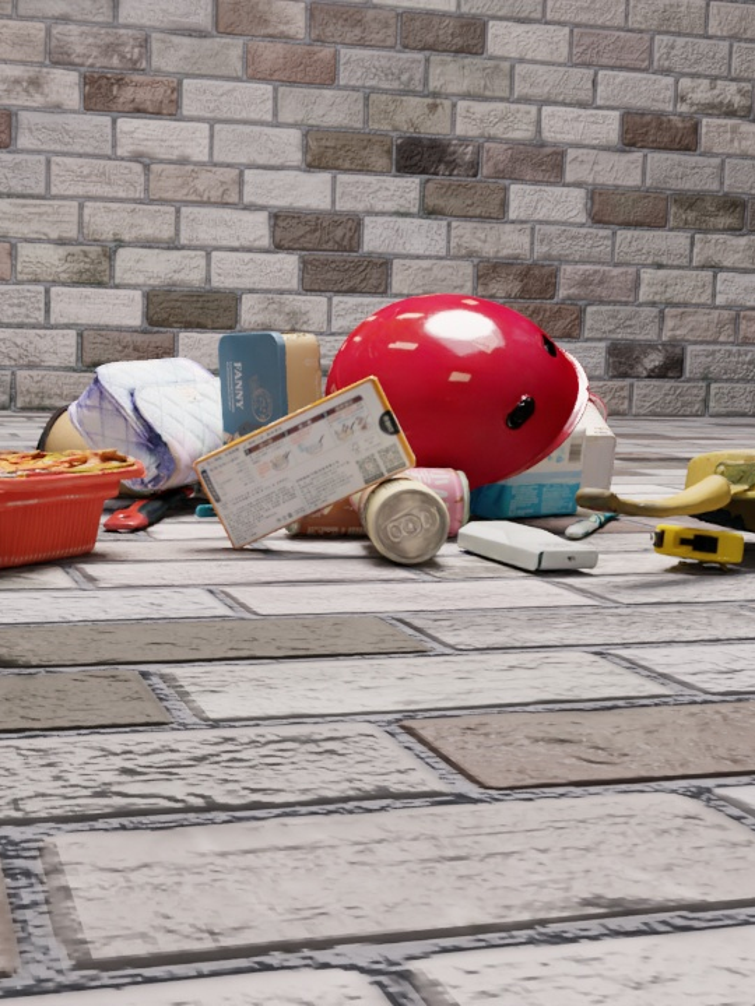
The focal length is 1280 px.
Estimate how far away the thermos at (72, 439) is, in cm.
132.2
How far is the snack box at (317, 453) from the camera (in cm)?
96.8
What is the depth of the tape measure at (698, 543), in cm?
93.2
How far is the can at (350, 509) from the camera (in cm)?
105.9
